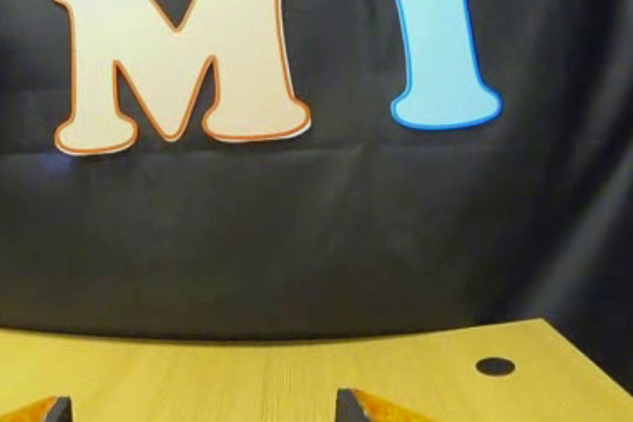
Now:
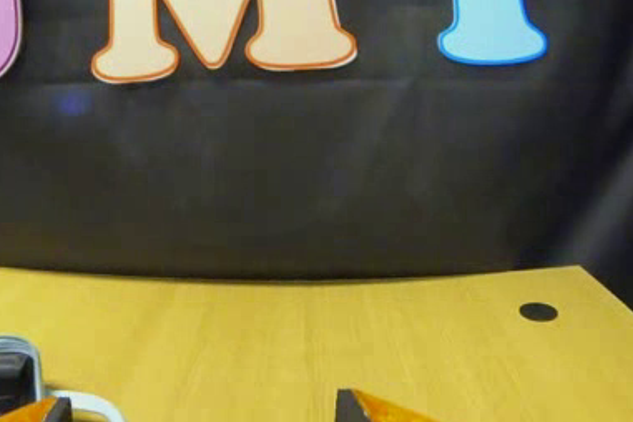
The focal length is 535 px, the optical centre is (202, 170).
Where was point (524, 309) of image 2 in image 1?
[481, 364]
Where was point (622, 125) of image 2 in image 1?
[582, 177]
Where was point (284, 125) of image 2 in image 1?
[241, 194]
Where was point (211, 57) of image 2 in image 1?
[169, 130]
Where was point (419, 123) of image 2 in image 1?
[372, 188]
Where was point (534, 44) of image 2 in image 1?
[487, 105]
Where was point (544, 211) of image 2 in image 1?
[502, 269]
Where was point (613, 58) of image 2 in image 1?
[572, 112]
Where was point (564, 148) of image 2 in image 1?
[521, 205]
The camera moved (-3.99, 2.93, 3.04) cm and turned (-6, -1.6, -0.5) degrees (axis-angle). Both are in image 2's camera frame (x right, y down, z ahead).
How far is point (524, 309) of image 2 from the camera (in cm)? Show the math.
In image 1: (481, 364)
Lens distortion: too large to triangulate
Depth ~ 63.2 cm
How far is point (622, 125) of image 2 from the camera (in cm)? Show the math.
In image 1: (582, 177)
Lens distortion: too large to triangulate
Depth ~ 70.3 cm
